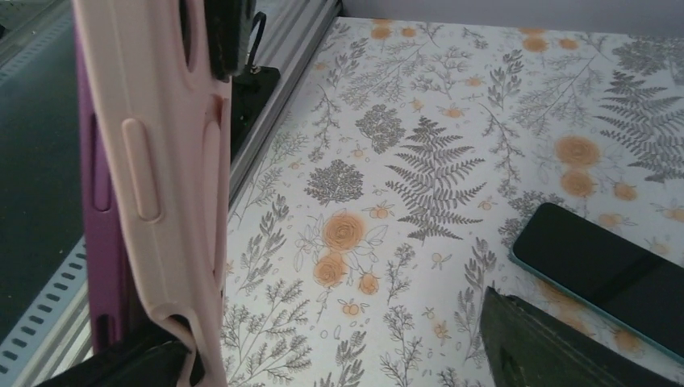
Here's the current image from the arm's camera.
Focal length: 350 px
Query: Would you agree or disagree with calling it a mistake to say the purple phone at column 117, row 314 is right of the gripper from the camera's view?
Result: agree
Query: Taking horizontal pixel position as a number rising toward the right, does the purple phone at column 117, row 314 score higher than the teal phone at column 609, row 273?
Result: no
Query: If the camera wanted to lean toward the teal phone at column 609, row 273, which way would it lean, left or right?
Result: right
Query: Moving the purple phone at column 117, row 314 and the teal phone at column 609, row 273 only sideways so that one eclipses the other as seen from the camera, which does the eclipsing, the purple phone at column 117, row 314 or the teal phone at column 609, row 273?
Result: the purple phone
